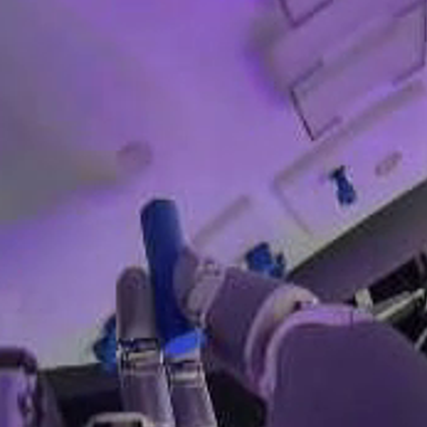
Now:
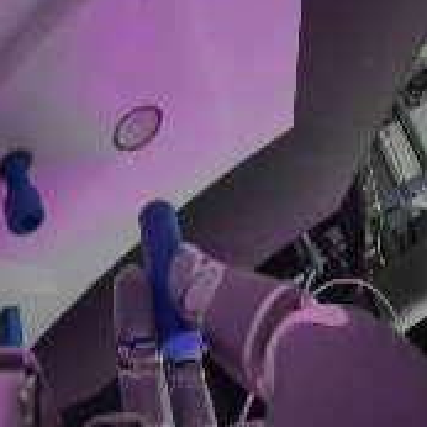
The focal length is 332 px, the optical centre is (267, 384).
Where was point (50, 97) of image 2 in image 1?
[361, 142]
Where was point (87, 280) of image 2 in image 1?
[311, 249]
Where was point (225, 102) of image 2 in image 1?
[419, 149]
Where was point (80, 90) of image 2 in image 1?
[371, 140]
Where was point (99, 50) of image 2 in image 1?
[384, 125]
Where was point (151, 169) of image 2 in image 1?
[376, 183]
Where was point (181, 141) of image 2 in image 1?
[393, 170]
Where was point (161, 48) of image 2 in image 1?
[404, 124]
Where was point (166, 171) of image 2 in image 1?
[381, 185]
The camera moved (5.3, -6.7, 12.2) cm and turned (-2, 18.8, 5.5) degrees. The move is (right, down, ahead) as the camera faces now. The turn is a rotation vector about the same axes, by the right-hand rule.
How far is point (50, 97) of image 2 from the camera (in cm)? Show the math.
Match in image 1: (361, 142)
Lens distortion: too large to triangulate
Estimated depth: about 7.5 cm
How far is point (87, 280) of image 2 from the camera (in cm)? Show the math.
Match in image 1: (311, 249)
Lens distortion: too large to triangulate
Estimated depth: about 21.4 cm
